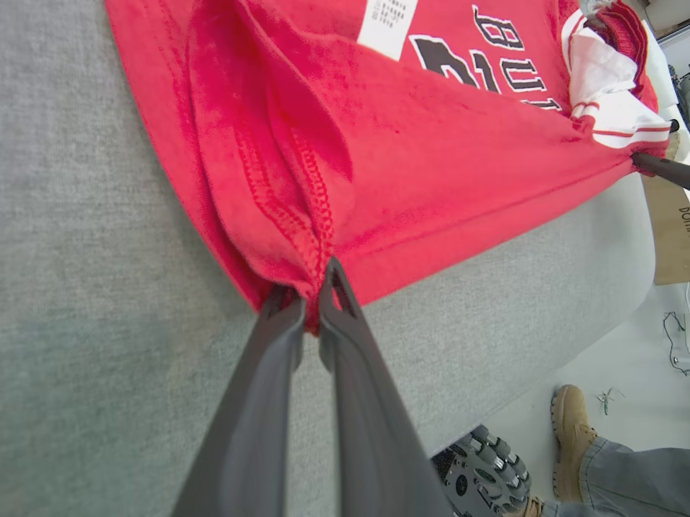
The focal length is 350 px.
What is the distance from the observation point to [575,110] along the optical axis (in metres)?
0.294

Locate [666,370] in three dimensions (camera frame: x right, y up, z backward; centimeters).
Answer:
(138.0, -48.4, -162.2)

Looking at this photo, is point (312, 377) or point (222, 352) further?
point (312, 377)

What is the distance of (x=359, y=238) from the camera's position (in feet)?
0.474

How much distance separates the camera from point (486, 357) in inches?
8.51

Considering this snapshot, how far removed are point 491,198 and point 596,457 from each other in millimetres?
910

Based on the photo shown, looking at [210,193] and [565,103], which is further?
[565,103]

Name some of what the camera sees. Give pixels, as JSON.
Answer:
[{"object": "wheel", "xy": [481, 474]}]

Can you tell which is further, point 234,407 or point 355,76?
point 355,76

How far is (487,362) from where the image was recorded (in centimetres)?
21.7

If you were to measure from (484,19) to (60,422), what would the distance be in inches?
12.23

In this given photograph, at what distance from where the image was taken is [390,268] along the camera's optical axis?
15.9cm

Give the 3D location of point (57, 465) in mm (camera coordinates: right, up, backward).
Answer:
(-76, -55, -83)

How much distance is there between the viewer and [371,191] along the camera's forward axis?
0.478ft

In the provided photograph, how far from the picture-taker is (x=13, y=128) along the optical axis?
7.8 centimetres

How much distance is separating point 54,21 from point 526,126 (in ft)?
0.822

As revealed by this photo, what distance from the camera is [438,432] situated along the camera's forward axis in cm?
18.7

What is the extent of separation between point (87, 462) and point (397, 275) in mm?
129
